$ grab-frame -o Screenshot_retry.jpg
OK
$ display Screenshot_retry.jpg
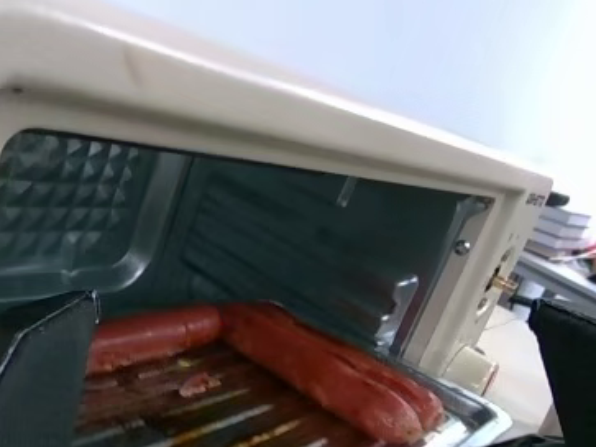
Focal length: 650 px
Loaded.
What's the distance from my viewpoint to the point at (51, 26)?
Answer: about 3.9 inches
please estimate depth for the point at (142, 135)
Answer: about 5.2 inches
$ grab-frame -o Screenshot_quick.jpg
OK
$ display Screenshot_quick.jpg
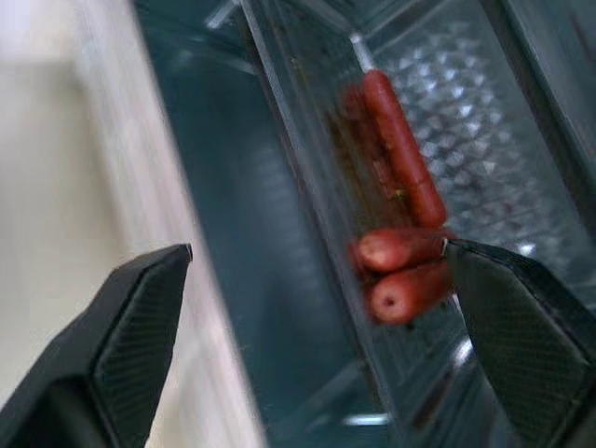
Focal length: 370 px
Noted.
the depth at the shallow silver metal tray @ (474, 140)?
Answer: about 10.7 inches
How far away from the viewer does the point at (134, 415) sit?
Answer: about 2.6 inches
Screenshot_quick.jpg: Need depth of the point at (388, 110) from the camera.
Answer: about 9.5 inches
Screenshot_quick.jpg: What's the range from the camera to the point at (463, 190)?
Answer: about 11.0 inches
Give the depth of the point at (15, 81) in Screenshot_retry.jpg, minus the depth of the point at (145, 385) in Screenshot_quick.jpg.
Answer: 1.0 inches
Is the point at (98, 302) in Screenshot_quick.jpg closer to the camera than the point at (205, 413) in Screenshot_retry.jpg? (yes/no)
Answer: yes
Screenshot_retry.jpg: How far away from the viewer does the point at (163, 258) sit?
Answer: about 16.5 inches
